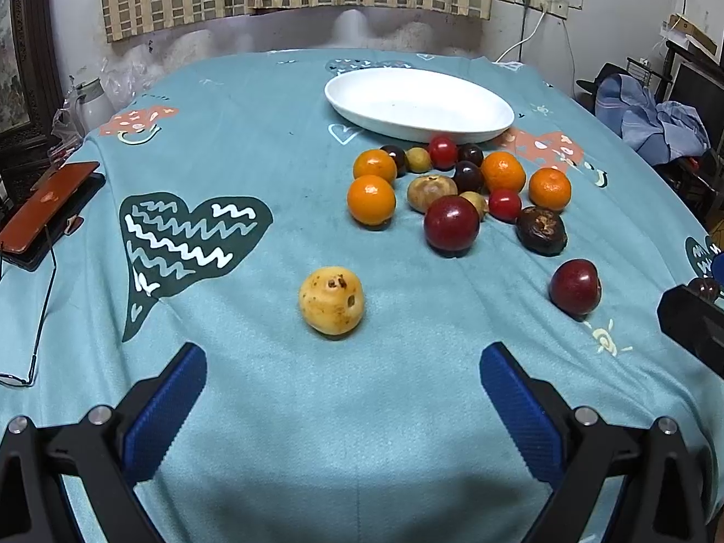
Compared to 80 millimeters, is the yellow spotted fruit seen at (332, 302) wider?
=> no
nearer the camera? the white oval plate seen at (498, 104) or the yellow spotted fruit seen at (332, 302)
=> yellow spotted fruit
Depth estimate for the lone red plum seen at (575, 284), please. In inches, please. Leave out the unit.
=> 7.2
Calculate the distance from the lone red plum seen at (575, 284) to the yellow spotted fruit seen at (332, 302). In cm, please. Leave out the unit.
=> 16.0
